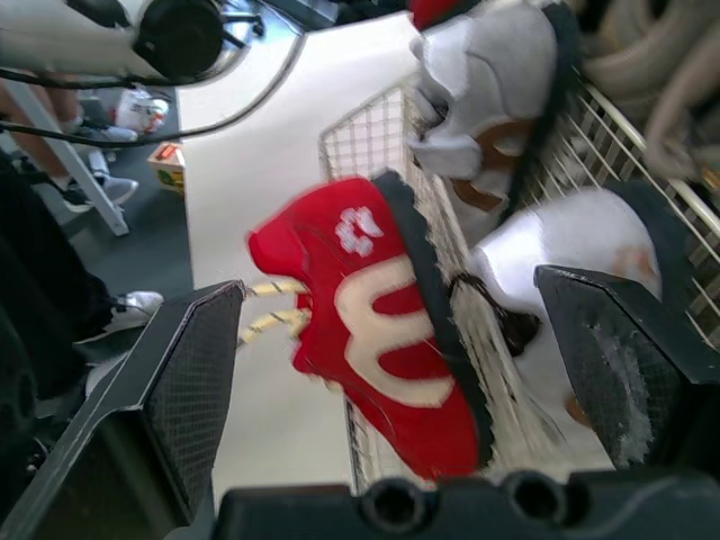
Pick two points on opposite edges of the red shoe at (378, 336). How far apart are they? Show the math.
True size: about 6.7 cm
Endpoints: (296, 368), (449, 309)
Size in pixels = sqrt((449 - 296)^2 + (368 - 309)^2) = 164 px
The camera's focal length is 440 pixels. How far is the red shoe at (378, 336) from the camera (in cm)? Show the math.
Distance from the camera = focal length * true size / size in pixels = 440 * 6.7 / 164 = 18.0 cm
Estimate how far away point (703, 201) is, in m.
0.145
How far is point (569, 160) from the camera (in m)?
0.236
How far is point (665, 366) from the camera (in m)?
0.062
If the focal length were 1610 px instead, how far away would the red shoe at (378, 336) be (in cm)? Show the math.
Distance from the camera = focal length * true size / size in pixels = 1610 * 6.7 / 164 = 65.8 cm
